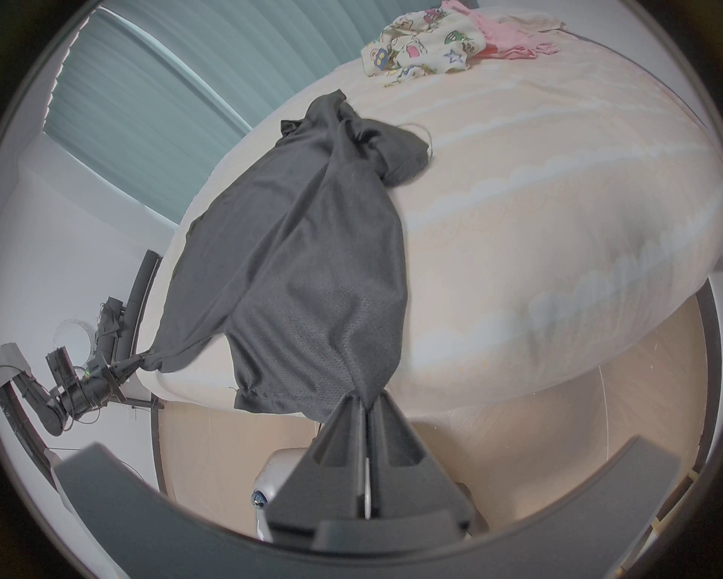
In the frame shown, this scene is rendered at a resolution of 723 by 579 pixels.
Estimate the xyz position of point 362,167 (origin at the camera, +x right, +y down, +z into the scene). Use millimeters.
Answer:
(1, -84, 121)

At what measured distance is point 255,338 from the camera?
0.442 ft

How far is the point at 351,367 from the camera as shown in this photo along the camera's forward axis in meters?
0.092

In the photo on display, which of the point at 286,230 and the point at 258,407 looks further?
the point at 286,230

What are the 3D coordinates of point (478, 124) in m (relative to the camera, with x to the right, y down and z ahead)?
(0.102, -0.144, 0.123)

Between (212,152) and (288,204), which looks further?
(212,152)

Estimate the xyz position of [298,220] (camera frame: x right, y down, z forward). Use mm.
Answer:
(-53, -58, 155)

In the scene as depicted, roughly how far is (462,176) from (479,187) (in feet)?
0.055

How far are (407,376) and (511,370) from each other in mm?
54

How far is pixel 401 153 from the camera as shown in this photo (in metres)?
0.119

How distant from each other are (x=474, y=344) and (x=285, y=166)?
311 mm

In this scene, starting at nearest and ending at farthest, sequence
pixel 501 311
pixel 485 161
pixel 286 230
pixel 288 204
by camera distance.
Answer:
1. pixel 501 311
2. pixel 485 161
3. pixel 286 230
4. pixel 288 204

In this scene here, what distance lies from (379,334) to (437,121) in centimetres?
20.4

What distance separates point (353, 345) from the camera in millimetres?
94

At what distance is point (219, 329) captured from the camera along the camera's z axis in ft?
0.542

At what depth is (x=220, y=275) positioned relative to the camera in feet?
0.715

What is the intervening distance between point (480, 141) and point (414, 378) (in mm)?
176

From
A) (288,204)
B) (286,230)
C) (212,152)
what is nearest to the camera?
(286,230)

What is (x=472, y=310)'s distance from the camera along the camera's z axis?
0.086 meters

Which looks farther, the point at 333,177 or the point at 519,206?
the point at 333,177

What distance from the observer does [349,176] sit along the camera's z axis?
0.123 metres

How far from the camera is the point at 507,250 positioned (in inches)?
3.35
